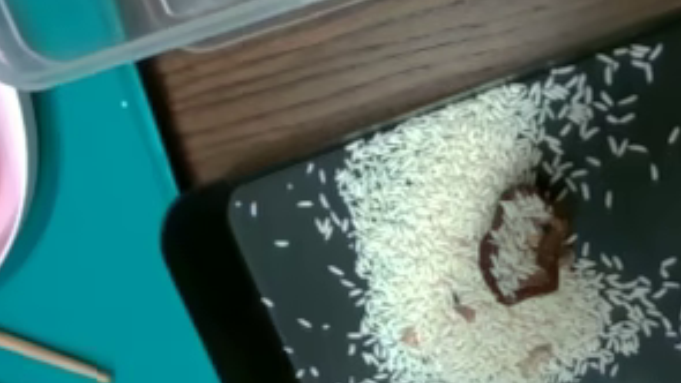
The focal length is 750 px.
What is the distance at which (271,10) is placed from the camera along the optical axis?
19.4 cm

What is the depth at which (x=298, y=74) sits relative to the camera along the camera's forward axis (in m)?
0.31

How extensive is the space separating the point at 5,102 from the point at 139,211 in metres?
0.07

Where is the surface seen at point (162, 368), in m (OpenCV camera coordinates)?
(-0.083, 0.083, 0.360)

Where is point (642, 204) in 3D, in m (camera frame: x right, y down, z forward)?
(0.116, 0.005, 0.281)

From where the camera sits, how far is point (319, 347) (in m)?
0.33

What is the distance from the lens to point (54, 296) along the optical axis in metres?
0.36

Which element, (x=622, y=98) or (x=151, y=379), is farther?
(x=151, y=379)

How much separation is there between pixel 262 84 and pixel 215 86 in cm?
2.1

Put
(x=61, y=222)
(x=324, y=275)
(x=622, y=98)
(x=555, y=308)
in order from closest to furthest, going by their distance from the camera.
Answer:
1. (x=622, y=98)
2. (x=555, y=308)
3. (x=324, y=275)
4. (x=61, y=222)

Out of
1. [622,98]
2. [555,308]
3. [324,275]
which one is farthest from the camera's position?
[324,275]

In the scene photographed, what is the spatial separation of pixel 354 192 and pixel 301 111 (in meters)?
0.04

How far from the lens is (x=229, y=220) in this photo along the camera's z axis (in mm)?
328

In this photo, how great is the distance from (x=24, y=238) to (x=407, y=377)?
0.622 ft

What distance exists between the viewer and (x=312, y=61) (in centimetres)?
30.4

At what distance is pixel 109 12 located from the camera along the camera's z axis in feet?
0.99

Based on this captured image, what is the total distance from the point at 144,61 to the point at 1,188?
0.09m

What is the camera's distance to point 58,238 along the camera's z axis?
1.167 ft

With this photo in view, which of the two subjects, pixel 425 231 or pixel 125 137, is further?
pixel 125 137

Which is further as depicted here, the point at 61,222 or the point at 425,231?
the point at 61,222

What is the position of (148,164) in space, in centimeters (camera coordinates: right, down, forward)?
(-8.3, -1.2, 33.3)

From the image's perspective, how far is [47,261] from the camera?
0.36 meters

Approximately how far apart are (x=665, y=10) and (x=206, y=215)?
196mm
